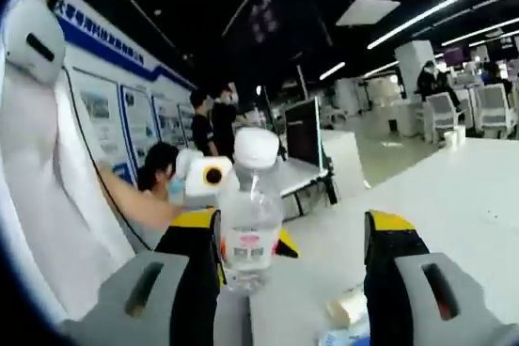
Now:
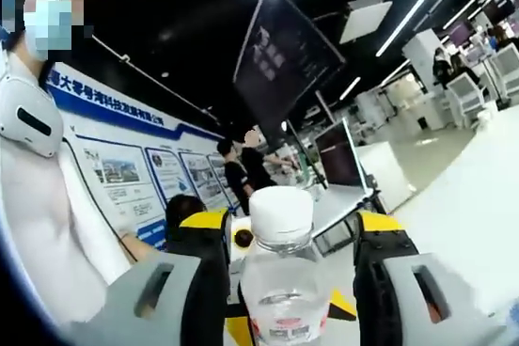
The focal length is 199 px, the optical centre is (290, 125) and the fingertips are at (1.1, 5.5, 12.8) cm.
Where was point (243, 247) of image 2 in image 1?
[215, 183]
